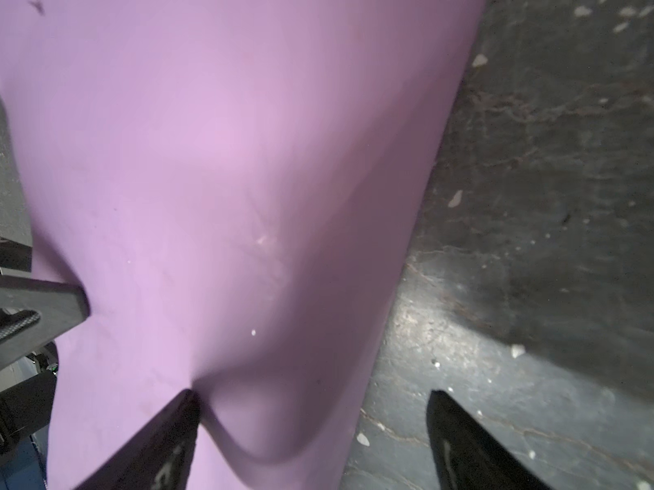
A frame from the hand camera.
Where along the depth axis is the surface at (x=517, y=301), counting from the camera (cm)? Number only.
10.9

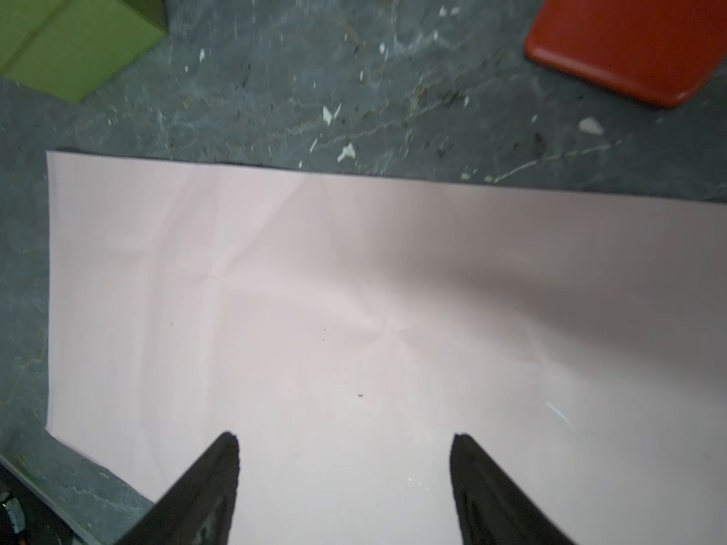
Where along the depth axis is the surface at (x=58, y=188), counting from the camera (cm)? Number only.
27.9

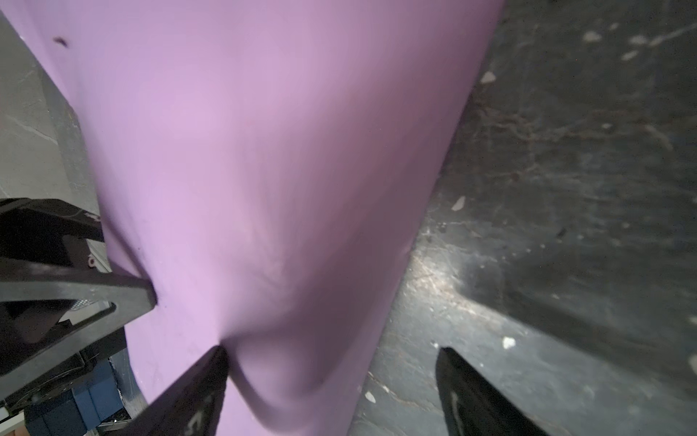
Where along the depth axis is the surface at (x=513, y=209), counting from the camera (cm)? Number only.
9.5

